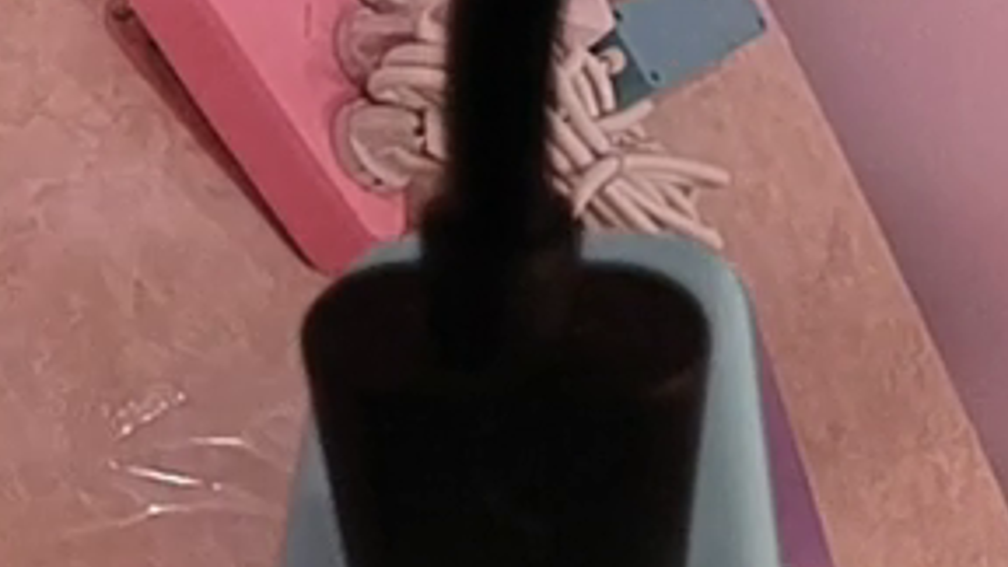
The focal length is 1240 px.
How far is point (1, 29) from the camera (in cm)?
37.4
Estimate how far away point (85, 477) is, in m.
0.337
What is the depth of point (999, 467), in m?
0.861
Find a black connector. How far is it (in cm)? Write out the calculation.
Location: (509, 481)
Edge pixels: (327, 455), (698, 455)
Size in the image = 698 − 327 = 371 px
Actual size ≈ 1.7 cm
Distance from the camera = focal length × actual size ÷ size in the image = 1240 × 1.7 ÷ 371 = 5.7 cm
